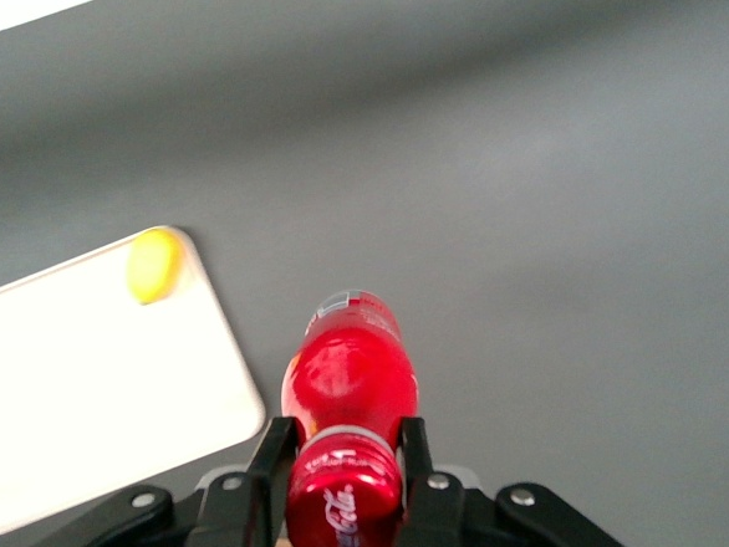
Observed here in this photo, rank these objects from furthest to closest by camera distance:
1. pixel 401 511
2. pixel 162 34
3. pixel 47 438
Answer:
pixel 47 438, pixel 162 34, pixel 401 511

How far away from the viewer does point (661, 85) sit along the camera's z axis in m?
0.531

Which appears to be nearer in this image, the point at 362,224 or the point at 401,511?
the point at 401,511

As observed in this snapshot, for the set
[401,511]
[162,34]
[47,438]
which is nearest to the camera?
[401,511]

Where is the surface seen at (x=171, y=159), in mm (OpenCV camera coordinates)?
(-210, -124, 523)

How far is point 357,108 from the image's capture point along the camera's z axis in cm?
52.4

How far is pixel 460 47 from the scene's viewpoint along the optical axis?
0.521 meters

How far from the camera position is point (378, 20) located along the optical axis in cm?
51.6

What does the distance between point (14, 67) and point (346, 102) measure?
1.156 ft

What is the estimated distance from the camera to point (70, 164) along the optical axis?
1.707 feet

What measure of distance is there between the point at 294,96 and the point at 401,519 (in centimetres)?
48.5

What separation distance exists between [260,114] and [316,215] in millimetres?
124

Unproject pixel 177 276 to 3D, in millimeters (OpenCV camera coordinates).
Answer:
(-198, 3, 509)

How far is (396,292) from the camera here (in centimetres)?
54.4

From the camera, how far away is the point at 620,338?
55.8 cm

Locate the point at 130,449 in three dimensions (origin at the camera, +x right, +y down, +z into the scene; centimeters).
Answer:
(-27.0, 20.3, 55.0)

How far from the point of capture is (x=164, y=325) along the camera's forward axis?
538 mm

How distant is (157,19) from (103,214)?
0.216 meters

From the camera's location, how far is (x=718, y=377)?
566 mm

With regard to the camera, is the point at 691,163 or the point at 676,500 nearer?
the point at 691,163

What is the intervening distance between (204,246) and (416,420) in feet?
1.447

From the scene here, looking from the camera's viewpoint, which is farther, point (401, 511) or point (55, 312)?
point (55, 312)

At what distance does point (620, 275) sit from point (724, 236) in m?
0.132
